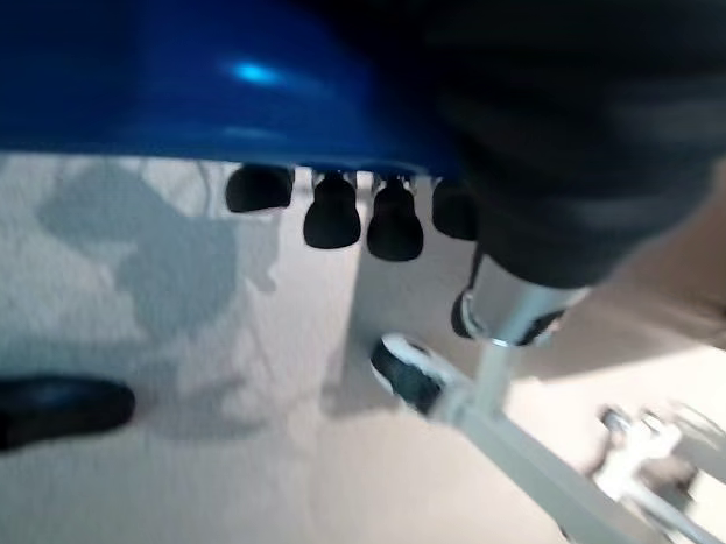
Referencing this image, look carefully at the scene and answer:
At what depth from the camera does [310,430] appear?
49.9 cm

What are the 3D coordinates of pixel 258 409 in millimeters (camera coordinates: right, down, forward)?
(-132, 173, 452)

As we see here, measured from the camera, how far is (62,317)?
337 mm

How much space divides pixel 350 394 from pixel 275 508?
0.631 feet

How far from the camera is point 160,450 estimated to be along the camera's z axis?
1.340 feet

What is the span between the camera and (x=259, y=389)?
1.463 feet

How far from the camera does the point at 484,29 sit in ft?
0.165

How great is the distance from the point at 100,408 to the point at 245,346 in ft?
0.472

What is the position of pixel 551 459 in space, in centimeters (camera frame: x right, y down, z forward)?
(18.6, 18.5, 34.7)

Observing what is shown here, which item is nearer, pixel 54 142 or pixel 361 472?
pixel 54 142

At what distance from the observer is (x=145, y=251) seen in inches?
13.97

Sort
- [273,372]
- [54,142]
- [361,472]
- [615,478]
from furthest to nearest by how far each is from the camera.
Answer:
1. [615,478]
2. [361,472]
3. [273,372]
4. [54,142]

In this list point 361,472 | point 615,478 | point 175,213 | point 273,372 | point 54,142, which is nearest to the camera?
point 54,142

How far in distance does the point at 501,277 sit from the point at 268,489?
21.22 inches

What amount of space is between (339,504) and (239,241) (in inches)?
17.68

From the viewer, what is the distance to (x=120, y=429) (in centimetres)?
36.8

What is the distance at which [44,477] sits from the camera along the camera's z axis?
361 millimetres

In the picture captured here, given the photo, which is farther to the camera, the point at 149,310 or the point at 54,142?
the point at 149,310

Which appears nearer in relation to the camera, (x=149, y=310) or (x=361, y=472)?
(x=149, y=310)

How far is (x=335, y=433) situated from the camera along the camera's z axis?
523mm

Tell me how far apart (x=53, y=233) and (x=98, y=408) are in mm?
166

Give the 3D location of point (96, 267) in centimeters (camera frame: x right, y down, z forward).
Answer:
(-24.4, -0.4, 34.0)
